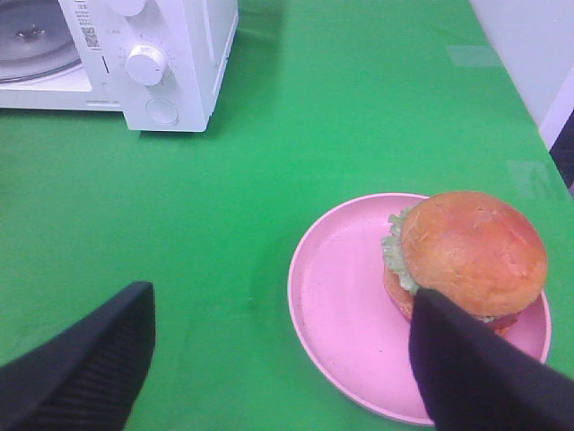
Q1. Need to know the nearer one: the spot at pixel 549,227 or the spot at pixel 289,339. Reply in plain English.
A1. Looking at the spot at pixel 549,227 and the spot at pixel 289,339, the camera sits closer to the spot at pixel 289,339.

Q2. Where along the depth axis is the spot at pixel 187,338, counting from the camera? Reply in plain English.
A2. The camera's distance to the spot at pixel 187,338 comes out to 36.5 centimeters.

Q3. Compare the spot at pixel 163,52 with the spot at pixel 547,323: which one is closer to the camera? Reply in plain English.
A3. Between the spot at pixel 163,52 and the spot at pixel 547,323, the lens is nearest to the spot at pixel 547,323.

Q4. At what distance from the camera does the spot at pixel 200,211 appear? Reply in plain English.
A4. The spot at pixel 200,211 has a depth from the camera of 45.2 centimeters.

